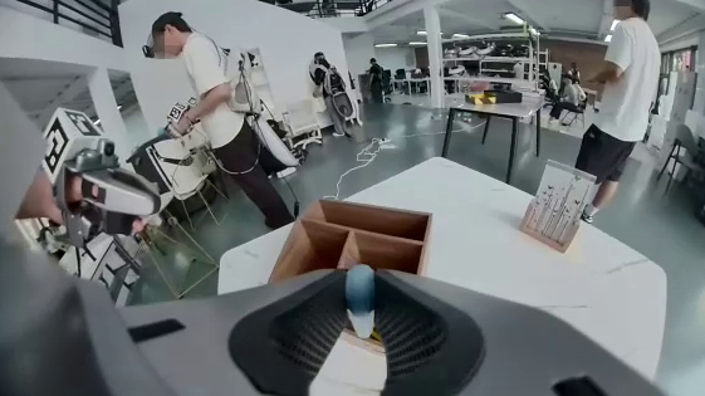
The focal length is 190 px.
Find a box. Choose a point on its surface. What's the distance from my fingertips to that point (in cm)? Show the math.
Where the fingertips would meet: at (352, 269), depth ≈ 10.7 cm
Box: at (337, 235), depth ≈ 26.7 cm
Ahead = object depth - fingertip depth = 26.7 - 10.7 = 16.0 cm
Right of the fingertips ≈ -3.2 cm
Down from the fingertips ≈ 2.7 cm
Distance = sqrt(ahead^2 + right^2 + down^2) = sqrt(16.0^2 + (-3.2)^2 + 2.7^2) = 16.5 cm
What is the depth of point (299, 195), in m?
2.00
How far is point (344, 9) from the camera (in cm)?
439.4
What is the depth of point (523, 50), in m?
2.34
